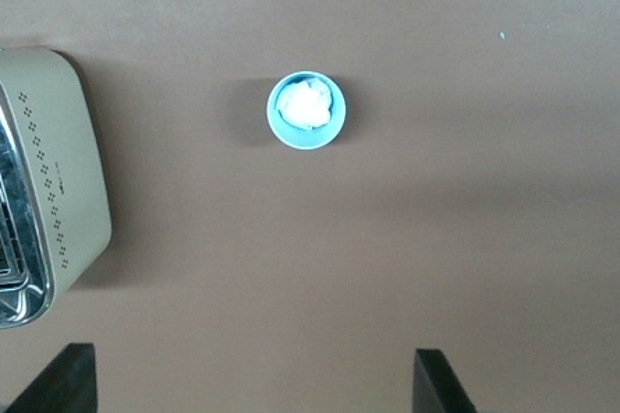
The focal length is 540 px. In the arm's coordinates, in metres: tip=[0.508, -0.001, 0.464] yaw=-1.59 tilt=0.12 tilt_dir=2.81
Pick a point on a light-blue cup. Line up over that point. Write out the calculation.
Light-blue cup: at (296, 138)
Spot straight below the gripper: (295, 146)
Offset right in the image ≈ 0.003 m
Offset up in the image ≈ 0.014 m
Image right, in the arm's axes = (cos(yaw), sin(yaw)) = (cos(-1.59), sin(-1.59)) = (-0.019, -1.000)
Image up, in the arm's axes = (-sin(yaw), cos(yaw)) = (1.000, -0.019)
Move = offset right × image right + offset up × image up = 0.003 × (-0.019, -1.000) + 0.014 × (1.000, -0.019) = (0.014, -0.003) m
New position = tip + move = (0.508, -0.001) + (0.014, -0.003) = (0.522, -0.004) m
Length of the move = √(0.014² + (-0.003)²) = 0.014 m
Lined up to begin with (within 0.02 m)? 0.014 < 0.02, so yes
